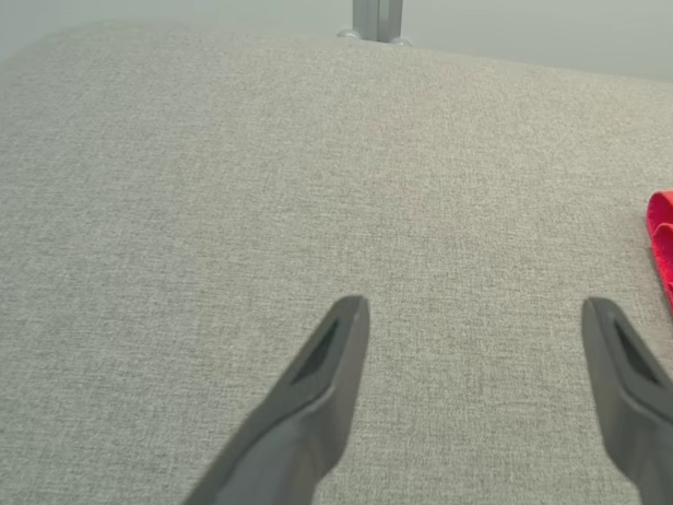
Which sits further from the lens, pixel column 311, row 360 or pixel column 666, row 269?
Pixel column 666, row 269.
If you measured straight from pixel column 502, row 404 to pixel column 666, row 269 with a ruler, what would you get?
108 millimeters.
Estimate the camera's range to pixel column 502, row 404.
192 millimeters.
